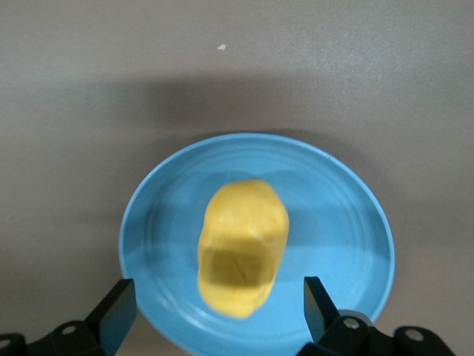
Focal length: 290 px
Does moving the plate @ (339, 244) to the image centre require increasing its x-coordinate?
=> No.
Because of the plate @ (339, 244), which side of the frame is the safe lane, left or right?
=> Left.
